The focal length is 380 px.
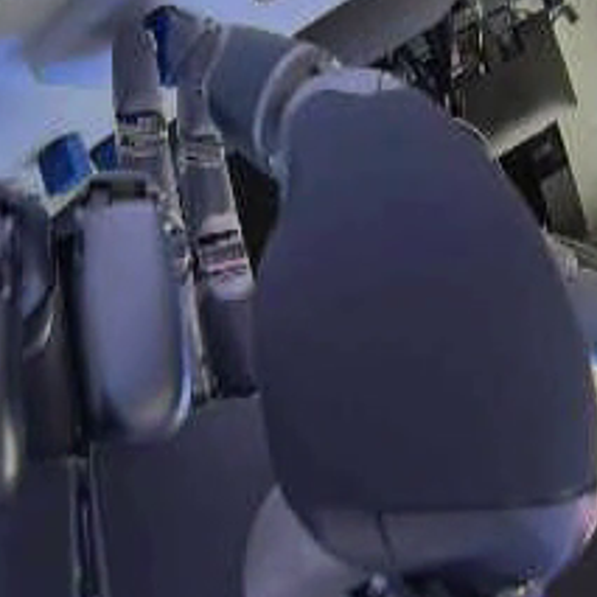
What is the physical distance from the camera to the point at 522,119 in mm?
1252

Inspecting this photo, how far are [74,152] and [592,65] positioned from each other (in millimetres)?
3395

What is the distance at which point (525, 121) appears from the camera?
1.256 m

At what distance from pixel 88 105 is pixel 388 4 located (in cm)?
25.5

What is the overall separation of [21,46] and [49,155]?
7.3 centimetres

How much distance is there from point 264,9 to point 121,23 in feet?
0.246

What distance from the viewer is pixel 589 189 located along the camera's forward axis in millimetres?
2472

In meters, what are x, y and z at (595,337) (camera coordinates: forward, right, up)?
(0.387, 0.356, -0.060)

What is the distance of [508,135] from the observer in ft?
4.218

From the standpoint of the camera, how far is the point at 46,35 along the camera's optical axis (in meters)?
0.083

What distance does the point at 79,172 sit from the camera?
0.150m

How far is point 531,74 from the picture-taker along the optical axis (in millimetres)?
1188

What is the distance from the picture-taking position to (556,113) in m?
1.199

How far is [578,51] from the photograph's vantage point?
2.174 m

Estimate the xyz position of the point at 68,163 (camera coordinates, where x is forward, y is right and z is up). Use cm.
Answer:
(14.6, -10.3, 4.3)

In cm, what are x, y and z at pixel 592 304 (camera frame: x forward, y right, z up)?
(38.8, 35.4, -2.7)

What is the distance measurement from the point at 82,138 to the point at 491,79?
149.8 cm
